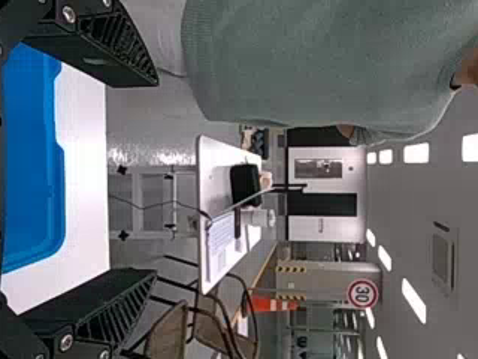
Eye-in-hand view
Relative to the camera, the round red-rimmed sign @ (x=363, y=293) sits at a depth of 4.79 m.
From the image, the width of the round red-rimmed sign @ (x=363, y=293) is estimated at 0.45 m.
